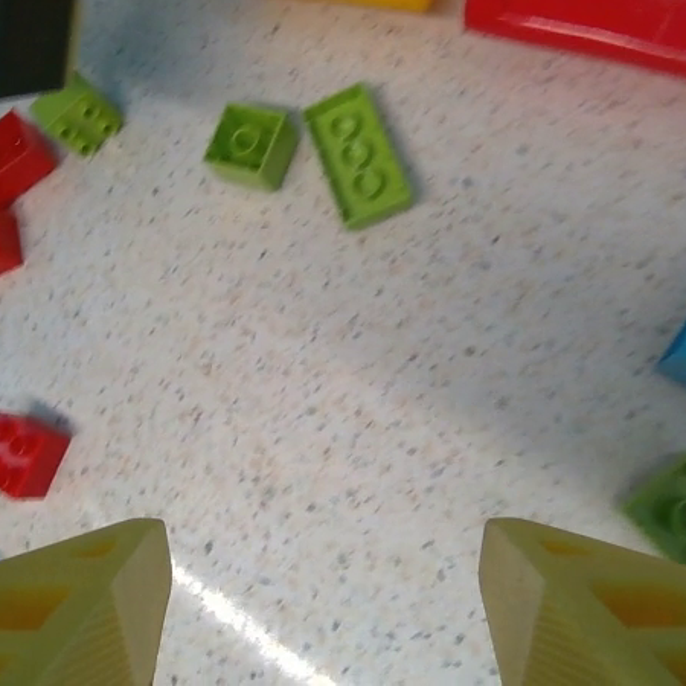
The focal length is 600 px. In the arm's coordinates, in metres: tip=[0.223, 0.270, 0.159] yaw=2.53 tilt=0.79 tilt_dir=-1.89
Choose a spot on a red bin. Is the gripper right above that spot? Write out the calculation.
Red bin: at (648, 17)
Where the gripper would land: (431, 519)
Offset right in the picture: about 0.093 m
Offset up in the picture: about 0.172 m
Picture right, in the arm's axes = (cos(yaw), sin(yaw)) = (cos(2.53), sin(2.53)) = (-0.819, 0.574)
Picture up, in the arm's axes = (-sin(yaw), cos(yaw)) = (-0.574, -0.819)
Move = offset right * picture right + offset up * picture up = 0.093 * (-0.819, 0.574) + 0.172 * (-0.574, -0.819) = (-0.175, -0.087) m
Target = tip + move = (0.223, 0.270) + (-0.175, -0.087) = (0.048, 0.183) m
Distance to move = sqrt((-0.175)^2 + (-0.087)^2) = 0.195 m
Lined up (within 0.02 m)? 0.195 >= 0.02, so no
